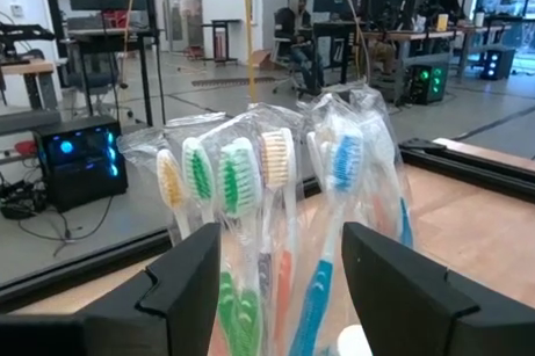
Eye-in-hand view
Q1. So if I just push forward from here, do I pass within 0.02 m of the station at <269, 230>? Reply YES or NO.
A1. NO

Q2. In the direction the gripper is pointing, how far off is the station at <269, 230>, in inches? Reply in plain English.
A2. The forward distance from the fingertips along the tool axis to the station at <269, 230> is 2.4 in.

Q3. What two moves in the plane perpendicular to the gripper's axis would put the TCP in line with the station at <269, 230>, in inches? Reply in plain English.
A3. The in-plane displacement from the gripper axis to the station at <269, 230> amounts to 0.1 in right and 1.3 in down.

